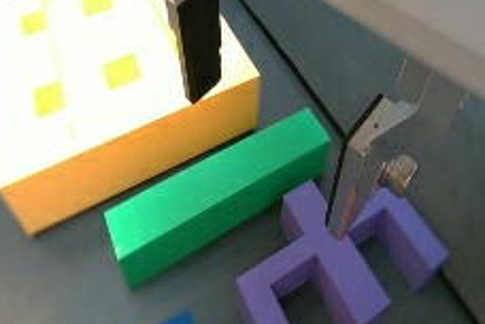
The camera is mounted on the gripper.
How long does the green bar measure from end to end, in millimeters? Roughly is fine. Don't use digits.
one hundred ninety-seven millimetres
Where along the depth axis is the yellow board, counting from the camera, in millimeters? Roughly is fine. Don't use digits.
two hundred ninety-three millimetres
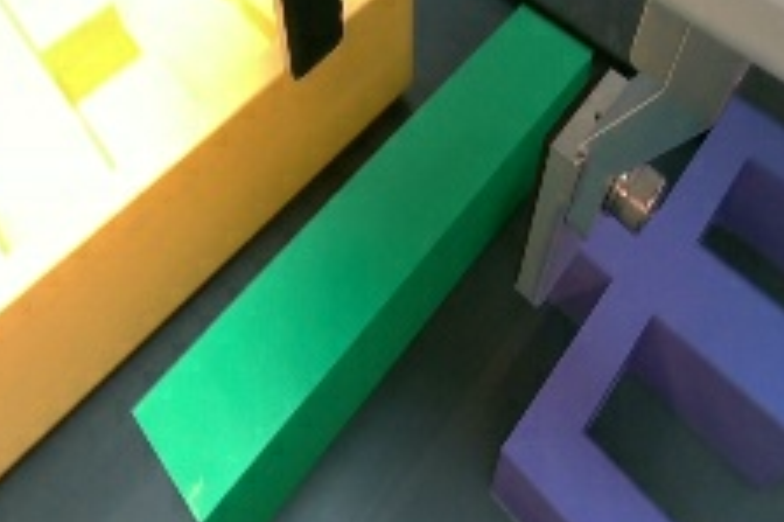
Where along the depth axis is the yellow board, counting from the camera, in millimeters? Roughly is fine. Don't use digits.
one hundred ninety-eight millimetres
